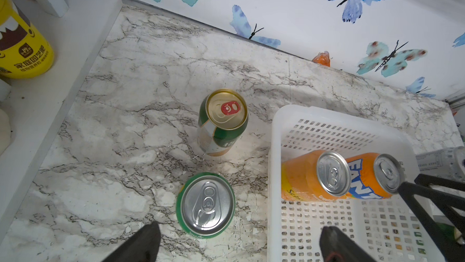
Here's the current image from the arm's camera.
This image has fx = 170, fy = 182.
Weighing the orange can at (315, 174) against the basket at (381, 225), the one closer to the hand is the orange can.
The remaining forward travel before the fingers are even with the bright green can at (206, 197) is seven centimetres.
